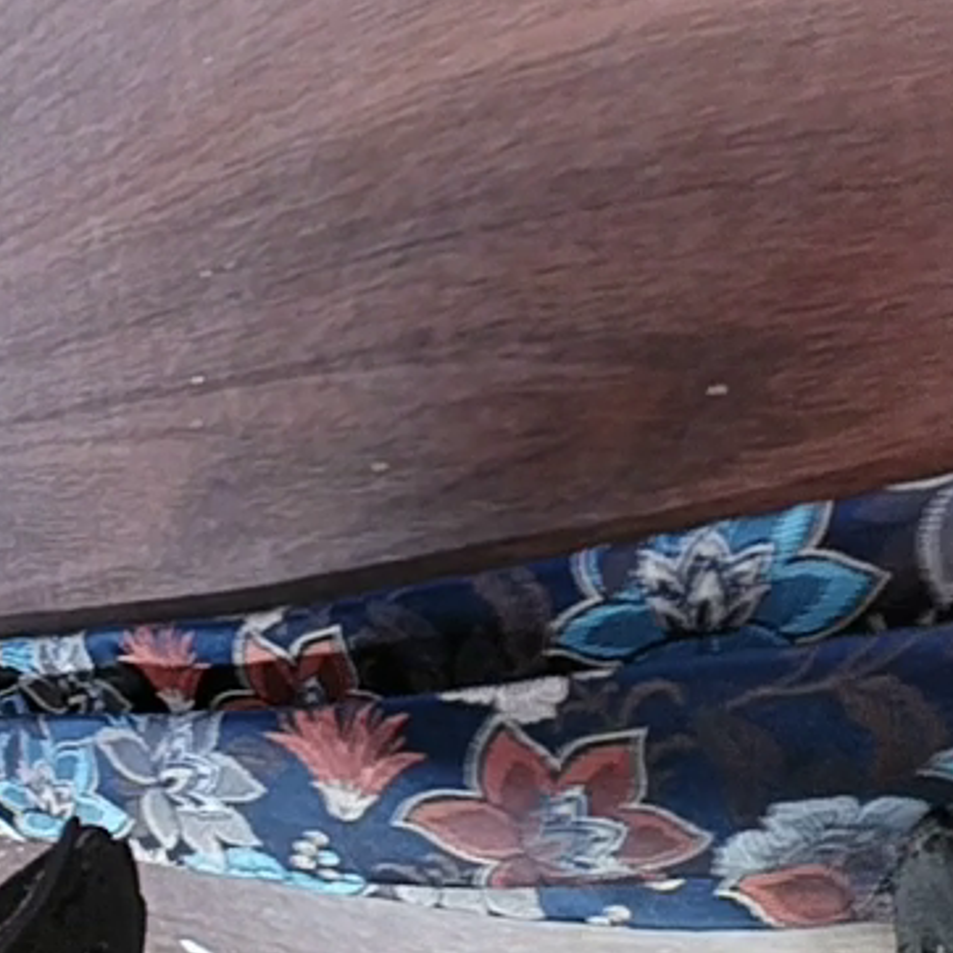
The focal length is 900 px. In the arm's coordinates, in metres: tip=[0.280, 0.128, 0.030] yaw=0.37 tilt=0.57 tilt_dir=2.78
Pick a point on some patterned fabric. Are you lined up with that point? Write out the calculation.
Patterned fabric: at (693, 730)
Where the gripper would land: (547, 853)
Offset right in the picture ≈ 0.017 m
Offset up in the picture ≈ 0.019 m
Picture right, in the arm's axes = (cos(yaw), sin(yaw)) = (cos(0.37), sin(0.37)) = (0.932, 0.362)
Picture up, in the arm's axes = (-sin(yaw), cos(yaw)) = (-0.362, 0.932)
Move = offset right * picture right + offset up * picture up = 0.017 * (0.932, 0.362) + 0.019 * (-0.362, 0.932) = (0.009, 0.024) m
New position = tip + move = (0.280, 0.128) + (0.009, 0.024) = (0.289, 0.152) m
Distance to move = sqrt(0.009^2 + 0.024^2) = 0.026 m
Lined up (within 0.02 m)? 0.026 >= 0.02, so no
